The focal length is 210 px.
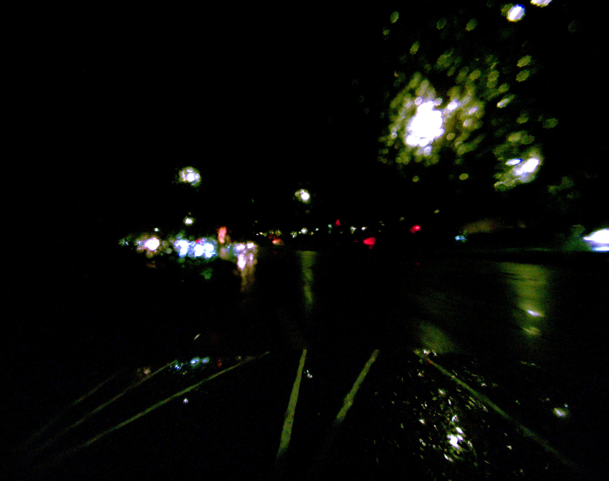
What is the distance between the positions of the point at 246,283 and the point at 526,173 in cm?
8022

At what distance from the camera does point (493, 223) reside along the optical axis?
234 feet

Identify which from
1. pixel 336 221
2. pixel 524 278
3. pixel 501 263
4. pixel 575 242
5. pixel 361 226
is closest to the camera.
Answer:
pixel 524 278

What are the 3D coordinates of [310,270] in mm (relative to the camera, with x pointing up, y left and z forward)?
(-1432, -248, 10962)

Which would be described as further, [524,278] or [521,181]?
[521,181]

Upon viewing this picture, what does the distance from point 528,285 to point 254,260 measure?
15.3 metres

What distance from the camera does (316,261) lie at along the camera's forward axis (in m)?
14.0

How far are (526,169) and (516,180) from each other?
3.90m

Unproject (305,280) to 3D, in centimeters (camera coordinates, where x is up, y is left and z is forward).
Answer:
(-147, 1, 835)

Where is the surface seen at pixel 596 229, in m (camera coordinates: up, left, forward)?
(2.50, -56.08, 41.24)

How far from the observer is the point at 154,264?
14.2 meters

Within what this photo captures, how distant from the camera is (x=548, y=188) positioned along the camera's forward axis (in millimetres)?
58208

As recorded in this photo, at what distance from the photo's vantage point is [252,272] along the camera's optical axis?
1118cm

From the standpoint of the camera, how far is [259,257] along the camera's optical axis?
63.4 feet

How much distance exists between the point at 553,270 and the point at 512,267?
3.87 ft

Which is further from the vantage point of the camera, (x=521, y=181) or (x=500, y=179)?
(x=500, y=179)

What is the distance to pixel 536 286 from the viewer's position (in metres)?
6.35

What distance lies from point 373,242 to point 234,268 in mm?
17632

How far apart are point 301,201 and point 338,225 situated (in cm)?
2448

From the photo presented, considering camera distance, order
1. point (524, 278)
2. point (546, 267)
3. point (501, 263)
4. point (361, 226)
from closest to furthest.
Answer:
1. point (524, 278)
2. point (546, 267)
3. point (501, 263)
4. point (361, 226)

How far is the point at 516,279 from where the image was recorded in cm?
724

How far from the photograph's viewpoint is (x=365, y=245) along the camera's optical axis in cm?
2605

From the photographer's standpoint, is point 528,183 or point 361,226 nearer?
point 361,226
